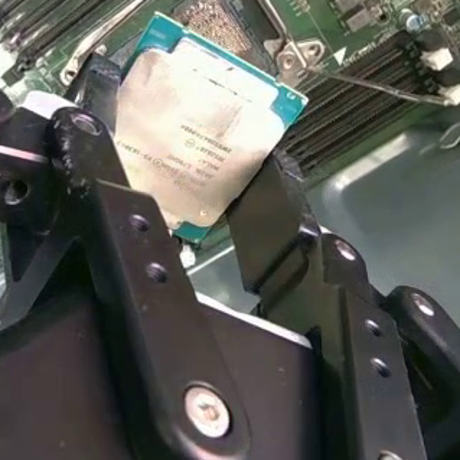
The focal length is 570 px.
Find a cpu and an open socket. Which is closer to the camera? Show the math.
Cpu: pixel (206, 147), depth ~ 14.9 cm
Open socket: pixel (242, 12), depth ~ 24.6 cm
Comparison: 14.9 < 24.6
Closer: cpu
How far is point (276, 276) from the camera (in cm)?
13.1
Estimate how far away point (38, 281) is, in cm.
9.8
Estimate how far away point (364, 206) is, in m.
0.266
